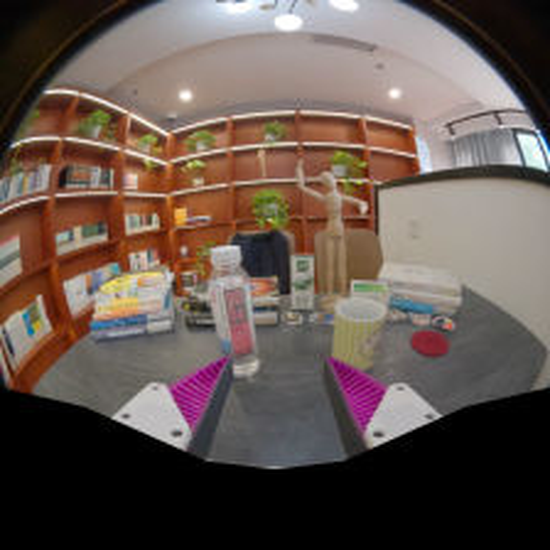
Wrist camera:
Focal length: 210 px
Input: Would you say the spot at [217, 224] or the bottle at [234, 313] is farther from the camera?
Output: the spot at [217, 224]
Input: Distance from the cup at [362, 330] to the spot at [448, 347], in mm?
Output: around 218 mm
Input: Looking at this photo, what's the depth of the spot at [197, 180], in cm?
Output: around 229.9 cm
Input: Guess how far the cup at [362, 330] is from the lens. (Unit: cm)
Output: around 26.6 cm
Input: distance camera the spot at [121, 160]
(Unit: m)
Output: around 1.406 m
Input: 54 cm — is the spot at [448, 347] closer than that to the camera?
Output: yes
